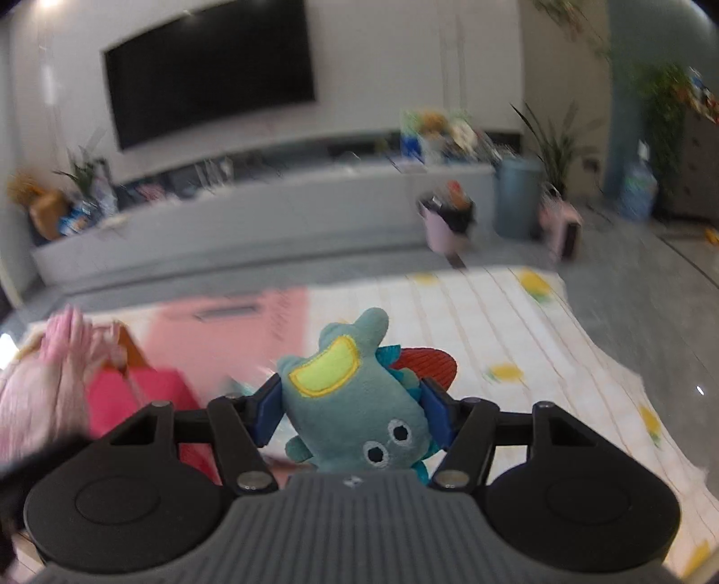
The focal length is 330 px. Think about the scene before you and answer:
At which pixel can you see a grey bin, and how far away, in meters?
(517, 198), 1.410 meters

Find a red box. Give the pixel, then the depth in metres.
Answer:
(139, 395), 0.252 metres

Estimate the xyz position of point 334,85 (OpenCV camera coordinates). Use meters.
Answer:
(-0.121, -1.122, 1.462)

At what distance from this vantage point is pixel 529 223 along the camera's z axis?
147.7 cm

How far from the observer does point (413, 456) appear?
0.10 metres

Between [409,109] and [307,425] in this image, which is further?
[409,109]

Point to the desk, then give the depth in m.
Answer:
[517,342], 0.425 m

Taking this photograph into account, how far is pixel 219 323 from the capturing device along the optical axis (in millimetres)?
506

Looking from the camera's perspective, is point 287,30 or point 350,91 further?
point 350,91

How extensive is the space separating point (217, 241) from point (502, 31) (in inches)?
77.71

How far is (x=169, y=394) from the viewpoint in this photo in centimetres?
25.4

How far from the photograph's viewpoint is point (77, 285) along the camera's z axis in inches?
65.19

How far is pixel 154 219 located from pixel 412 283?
1.63 metres

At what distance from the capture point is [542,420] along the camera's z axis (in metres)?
0.07

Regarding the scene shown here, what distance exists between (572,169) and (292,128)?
5.847 feet

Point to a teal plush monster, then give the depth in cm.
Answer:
(355, 400), 10.3 cm

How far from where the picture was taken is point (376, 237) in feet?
5.40

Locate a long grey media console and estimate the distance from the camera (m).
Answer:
(270, 211), 1.606 m

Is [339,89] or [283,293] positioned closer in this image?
[283,293]

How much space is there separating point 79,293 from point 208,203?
1070mm

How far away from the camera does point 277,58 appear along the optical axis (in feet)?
4.17

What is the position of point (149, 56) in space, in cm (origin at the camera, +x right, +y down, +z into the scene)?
(-108.5, -129.6, 113.9)
